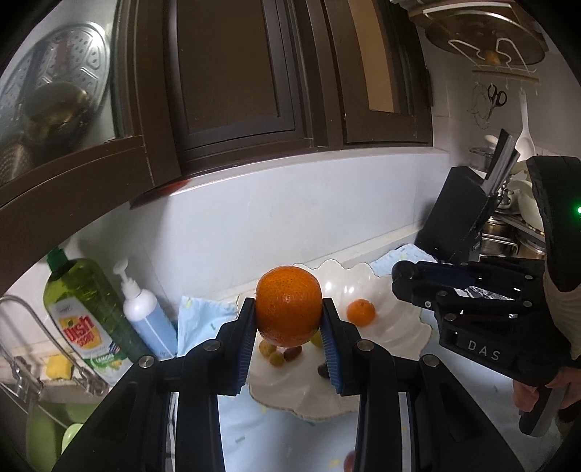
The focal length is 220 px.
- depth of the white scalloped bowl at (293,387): 25.6 centimetres.
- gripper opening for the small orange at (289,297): 3.4 centimetres.
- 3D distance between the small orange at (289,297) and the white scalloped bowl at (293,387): 22.3 centimetres.
